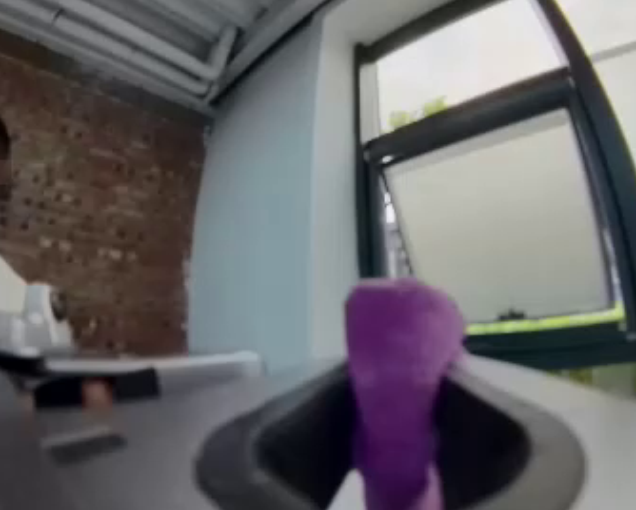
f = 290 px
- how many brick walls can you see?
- Just one.
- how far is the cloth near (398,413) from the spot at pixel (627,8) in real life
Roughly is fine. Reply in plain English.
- Around 1298 millimeters, point to point.
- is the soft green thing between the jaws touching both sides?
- The soft thing at the jaws is purple, not green, and I can't tell for sure if it touches both sides.
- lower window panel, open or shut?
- It's tilted open.
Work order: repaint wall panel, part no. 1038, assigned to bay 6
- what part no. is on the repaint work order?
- The part number is 1038.
